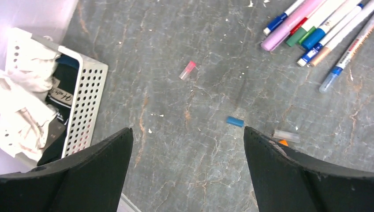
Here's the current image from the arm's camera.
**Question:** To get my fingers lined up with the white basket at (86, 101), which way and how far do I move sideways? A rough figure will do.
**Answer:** 22 cm left

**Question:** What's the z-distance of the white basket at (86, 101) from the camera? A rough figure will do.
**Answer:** 40 cm

